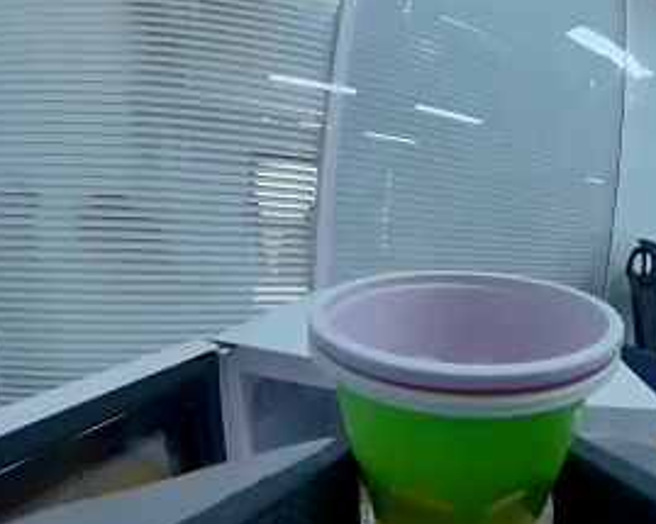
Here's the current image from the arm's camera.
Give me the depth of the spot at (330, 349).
6.8cm

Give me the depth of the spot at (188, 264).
88.2cm

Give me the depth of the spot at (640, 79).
109.5cm

